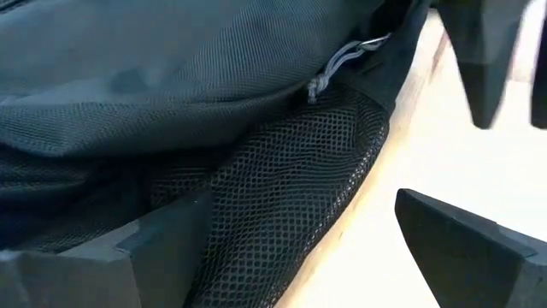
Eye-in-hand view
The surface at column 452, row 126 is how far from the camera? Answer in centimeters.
18.5 centimeters
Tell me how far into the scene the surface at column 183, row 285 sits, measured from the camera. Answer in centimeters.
9.2 centimeters
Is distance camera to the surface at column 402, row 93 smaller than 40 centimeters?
yes
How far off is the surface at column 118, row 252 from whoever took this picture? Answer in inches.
2.4 inches
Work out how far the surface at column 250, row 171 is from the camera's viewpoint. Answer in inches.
4.8 inches
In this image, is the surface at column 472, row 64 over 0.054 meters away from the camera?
yes
